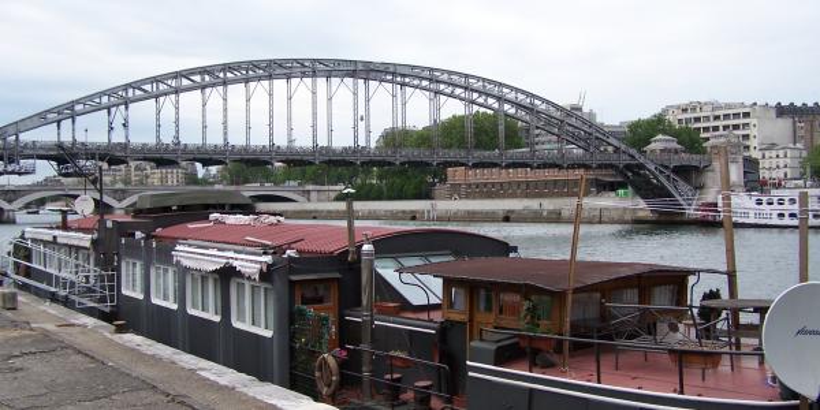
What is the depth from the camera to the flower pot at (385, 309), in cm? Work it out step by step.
Edge pixels: (373, 307), (400, 308)
Physical span across the view ≈ 34.3 cm
Apparent span = √((400 - 373)² + (308 - 307)²) = 27 px
Focal length ≈ 840 px
Distance = focal length × physical span / apparent span = 840 × 34.3 / 27 = 1067.1 cm
